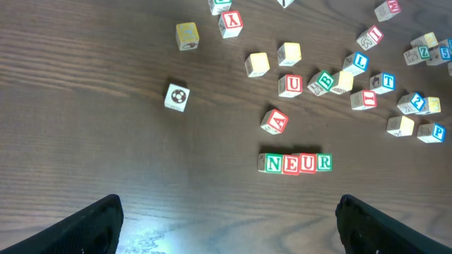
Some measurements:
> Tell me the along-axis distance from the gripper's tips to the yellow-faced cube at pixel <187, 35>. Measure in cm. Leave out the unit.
31.0
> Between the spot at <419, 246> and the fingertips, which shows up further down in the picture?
The spot at <419, 246>
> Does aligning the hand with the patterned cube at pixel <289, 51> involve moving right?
Yes
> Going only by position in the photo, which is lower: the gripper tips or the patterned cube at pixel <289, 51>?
The gripper tips
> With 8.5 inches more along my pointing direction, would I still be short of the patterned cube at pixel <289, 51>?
Yes
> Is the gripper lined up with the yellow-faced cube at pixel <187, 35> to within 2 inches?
No
